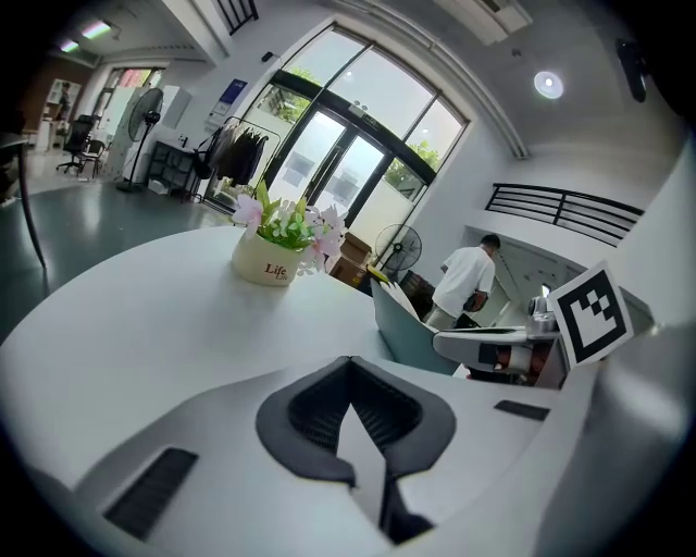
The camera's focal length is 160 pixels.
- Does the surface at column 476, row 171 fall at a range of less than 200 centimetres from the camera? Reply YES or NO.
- NO
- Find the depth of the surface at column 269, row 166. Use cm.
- around 225.1 centimetres
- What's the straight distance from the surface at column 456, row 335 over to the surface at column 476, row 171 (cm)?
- around 420.5 centimetres
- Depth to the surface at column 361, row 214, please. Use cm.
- around 290.1 centimetres
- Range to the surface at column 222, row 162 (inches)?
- around 64.9 inches
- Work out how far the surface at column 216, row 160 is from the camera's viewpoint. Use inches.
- around 63.8 inches
